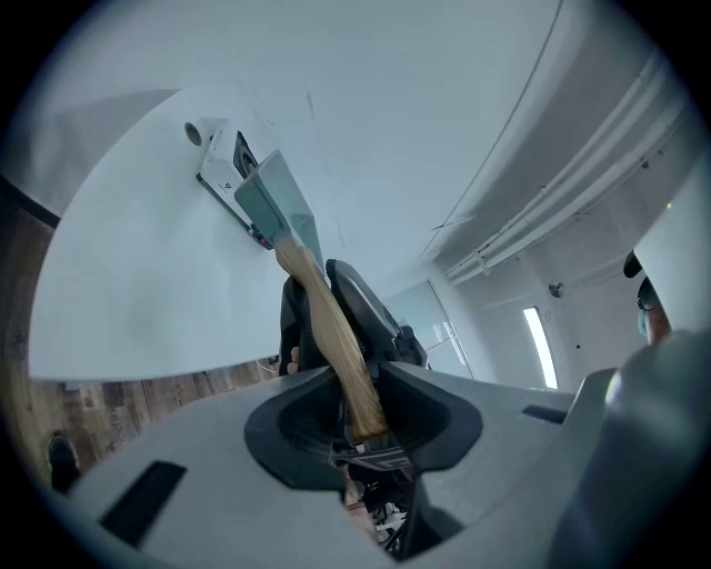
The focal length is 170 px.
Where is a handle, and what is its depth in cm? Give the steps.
Location: (337, 342)
Endpoints: (317, 342), (351, 328)
Size in pixels = √((351 - 317)² + (342 - 328)²) = 37 px
Physical size ≈ 2.4 cm
Distance = focal length · physical size / size in pixels = 170 · 2.4 / 37 = 11.0 cm
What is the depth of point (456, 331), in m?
2.71
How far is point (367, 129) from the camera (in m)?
0.51
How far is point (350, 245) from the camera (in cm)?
130.4
